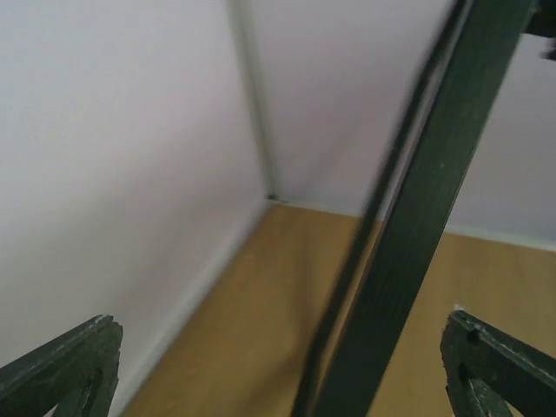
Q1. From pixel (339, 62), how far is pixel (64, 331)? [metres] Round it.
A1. 0.60

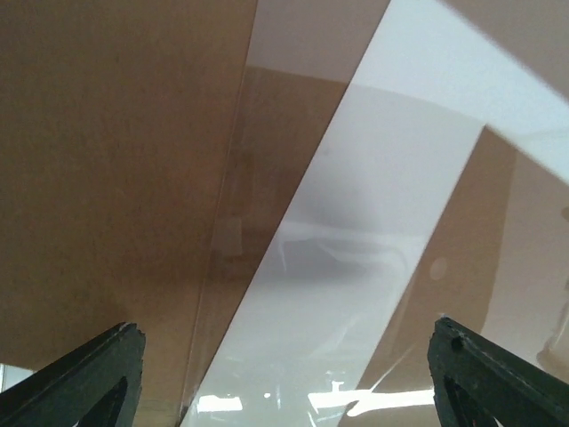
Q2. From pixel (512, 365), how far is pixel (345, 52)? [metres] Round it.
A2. 0.09

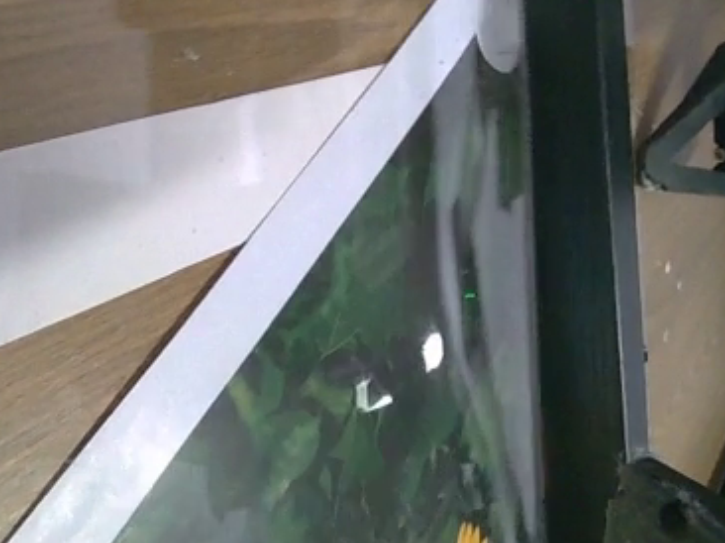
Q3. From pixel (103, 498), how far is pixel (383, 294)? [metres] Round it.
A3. 0.08

